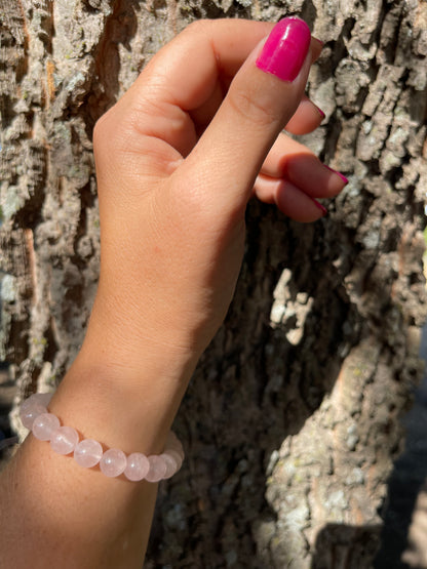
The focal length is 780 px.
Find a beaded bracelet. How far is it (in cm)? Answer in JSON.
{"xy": [93, 449], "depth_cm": 26.0}
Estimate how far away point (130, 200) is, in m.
0.277
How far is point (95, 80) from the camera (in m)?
0.322
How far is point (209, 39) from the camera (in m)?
0.279
